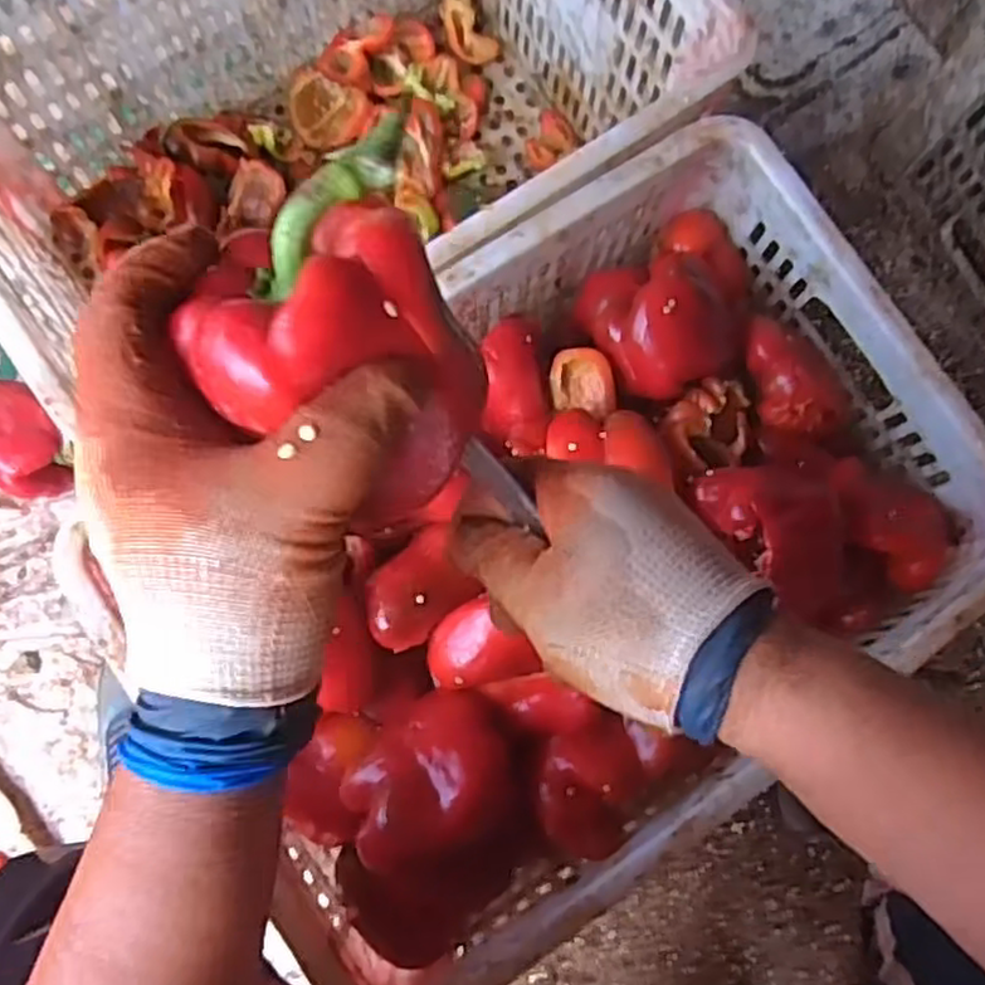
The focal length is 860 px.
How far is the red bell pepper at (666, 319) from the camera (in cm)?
59.1
